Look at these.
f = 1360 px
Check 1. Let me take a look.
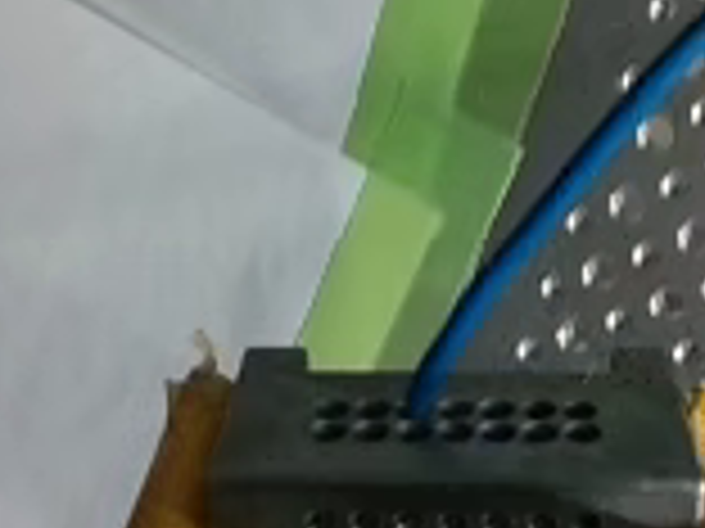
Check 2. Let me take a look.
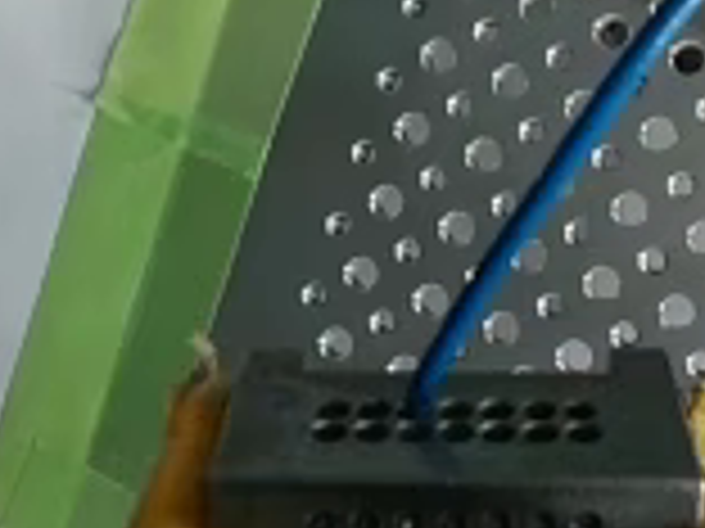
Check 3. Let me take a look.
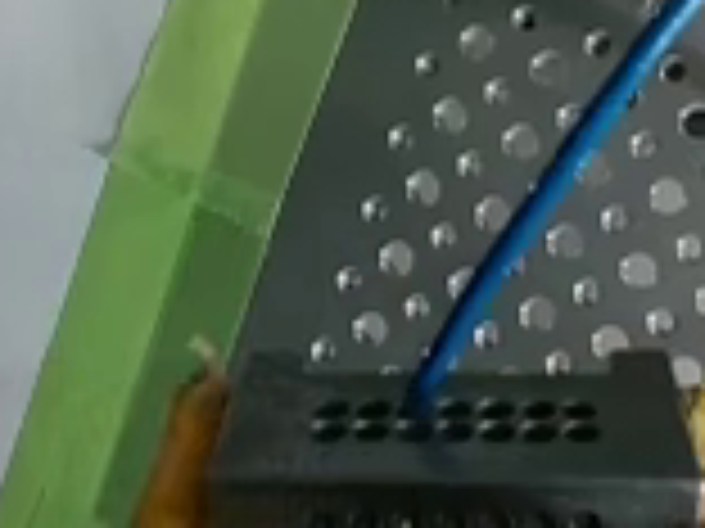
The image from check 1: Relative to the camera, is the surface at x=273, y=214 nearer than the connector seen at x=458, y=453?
No.
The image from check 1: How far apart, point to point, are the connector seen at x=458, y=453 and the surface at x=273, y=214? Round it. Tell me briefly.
approx 0.29 meters
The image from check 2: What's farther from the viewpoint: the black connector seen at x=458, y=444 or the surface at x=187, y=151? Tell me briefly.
The surface at x=187, y=151 is more distant.
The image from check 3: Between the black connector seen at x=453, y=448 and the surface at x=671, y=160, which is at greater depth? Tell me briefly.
The farther one is the surface at x=671, y=160.
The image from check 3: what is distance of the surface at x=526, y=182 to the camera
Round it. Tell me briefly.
Close to 0.35 meters.
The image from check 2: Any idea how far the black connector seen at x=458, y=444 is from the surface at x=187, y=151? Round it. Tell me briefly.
It comes to 0.26 meters.
